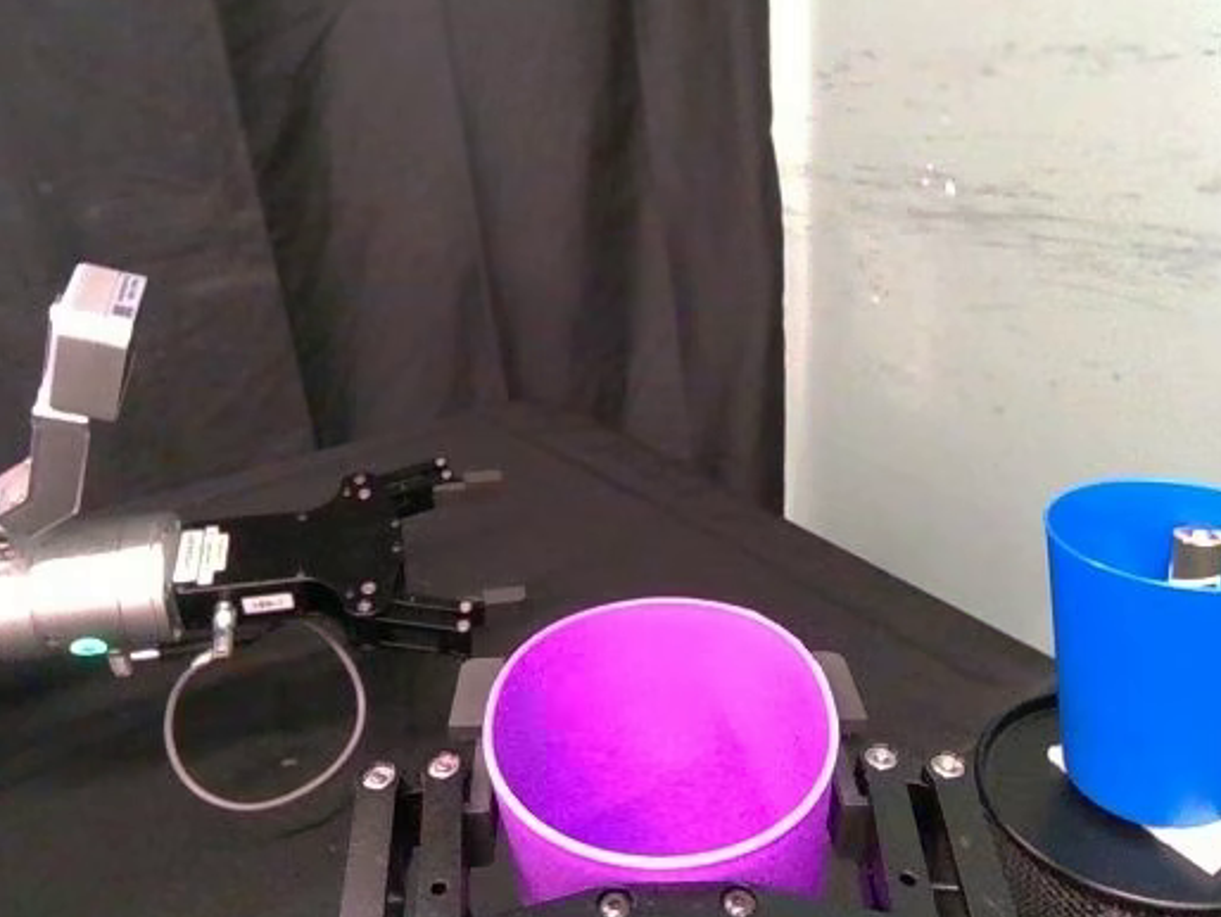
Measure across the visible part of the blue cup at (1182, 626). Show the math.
Real size ~ 9.4 cm
Edge pixels: (1182, 485), (1182, 825)
Size in pixels = 825 - 485 = 340 px
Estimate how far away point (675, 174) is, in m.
0.93
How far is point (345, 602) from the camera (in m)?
0.40
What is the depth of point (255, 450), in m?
0.84
